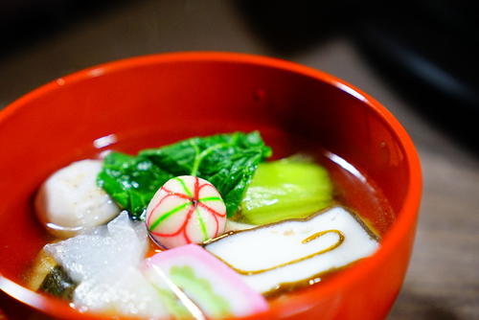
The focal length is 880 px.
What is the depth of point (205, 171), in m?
0.266
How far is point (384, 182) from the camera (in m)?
0.249
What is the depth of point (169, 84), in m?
0.282
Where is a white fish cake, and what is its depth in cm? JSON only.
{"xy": [295, 249], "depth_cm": 22.6}
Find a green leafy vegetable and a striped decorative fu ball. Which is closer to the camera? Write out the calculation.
Green leafy vegetable: pixel (183, 161), depth ≈ 26.6 cm
Striped decorative fu ball: pixel (185, 212), depth ≈ 23.1 cm
Comparison: 23.1 < 26.6
Closer: striped decorative fu ball
